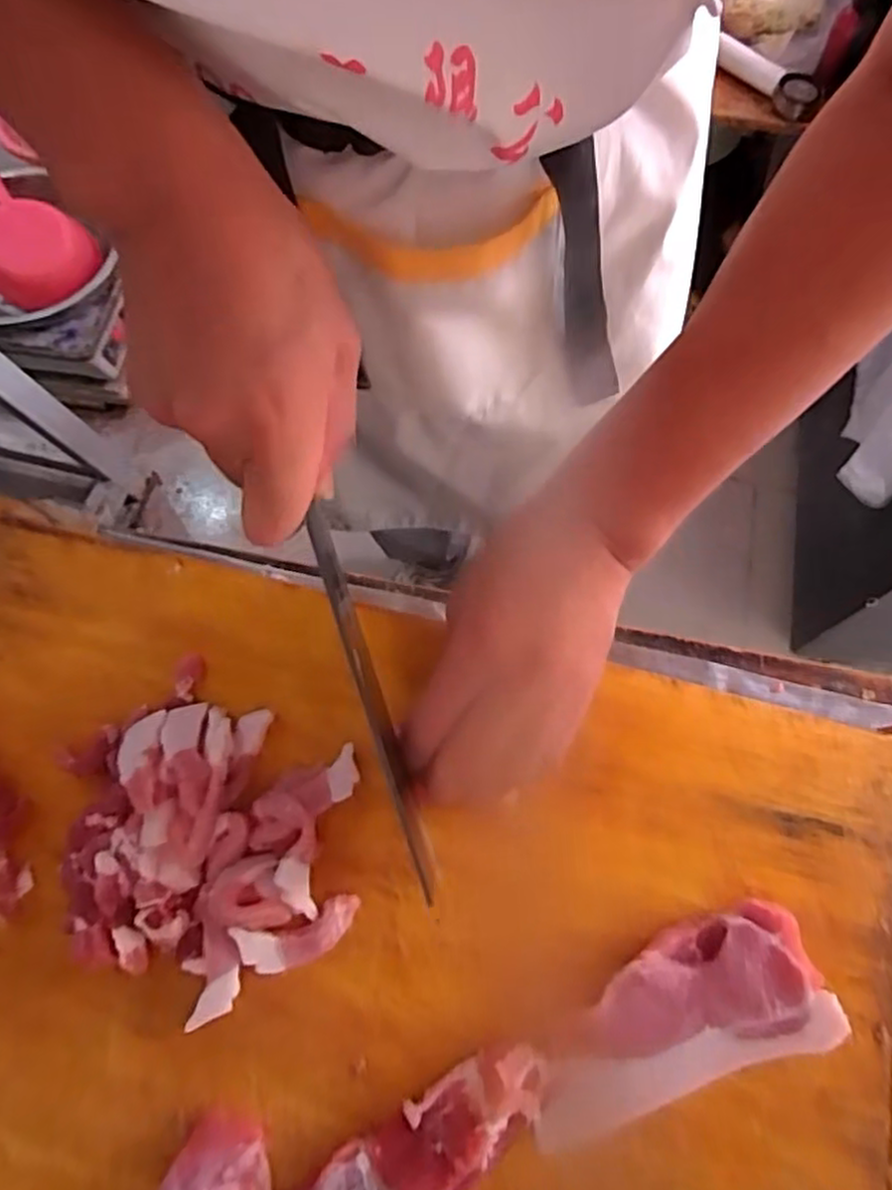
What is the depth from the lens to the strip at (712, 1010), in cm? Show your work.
Edges: (534, 1126), (842, 1007)
True span across the view ≈ 14.6 cm
Apparent span = sqrt((842 - 534)^2 + (1126 - 1007)^2) = 330 px
Focal length ≈ 710 px
Depth = focal length * true span / apparent span = 710 * 14.6 / 330 = 31.4 cm
